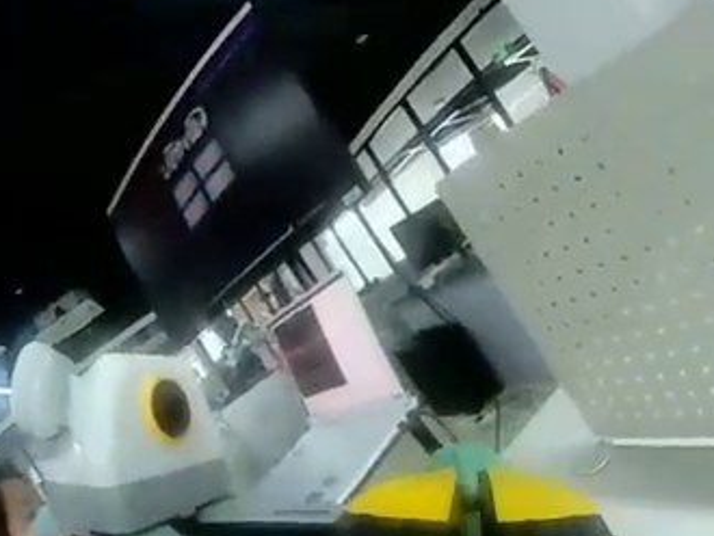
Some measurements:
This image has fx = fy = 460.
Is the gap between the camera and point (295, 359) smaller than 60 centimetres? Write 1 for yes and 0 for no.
0
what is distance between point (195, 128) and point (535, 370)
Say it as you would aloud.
two hundred twenty-nine centimetres
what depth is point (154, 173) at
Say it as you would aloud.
eighty centimetres
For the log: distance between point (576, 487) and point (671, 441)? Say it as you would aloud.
twelve centimetres
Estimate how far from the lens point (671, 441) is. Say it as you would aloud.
thirty-seven centimetres
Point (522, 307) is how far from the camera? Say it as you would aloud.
forty-six centimetres
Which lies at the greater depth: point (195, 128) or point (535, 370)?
point (535, 370)
